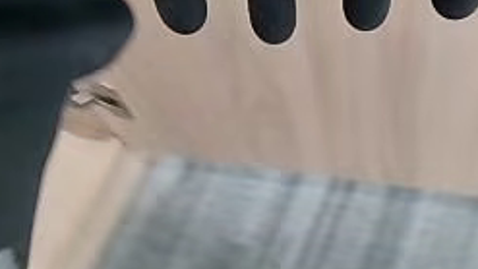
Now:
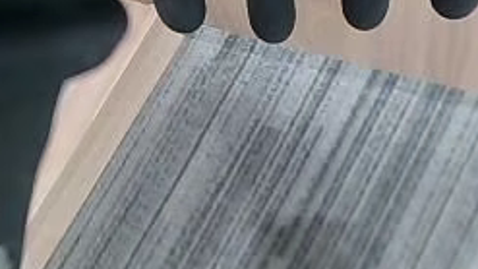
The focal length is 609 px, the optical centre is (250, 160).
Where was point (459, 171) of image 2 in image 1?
[428, 266]
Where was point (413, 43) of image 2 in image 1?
[361, 150]
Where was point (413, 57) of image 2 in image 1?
[368, 162]
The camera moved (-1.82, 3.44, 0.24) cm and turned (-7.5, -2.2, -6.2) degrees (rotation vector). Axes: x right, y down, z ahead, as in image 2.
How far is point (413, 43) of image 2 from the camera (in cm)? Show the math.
In image 1: (361, 150)
Lens distortion: small
Corrected for the turn = (361, 150) rotated by (7.5, 2.2, 6.2) degrees = (391, 83)
Parallax in y = 83 - 43 = 40 px
Pixels from centre = 83 - 160 = -77 px
Depth = (focal length * move down - pixels from centre * move ahead) / parallax = (609 * 3.44 - (-77) * 0.24) / 40 = (2094.96 - (-18.48)) / 40 = 2113.44 / 40 = 52.8 cm
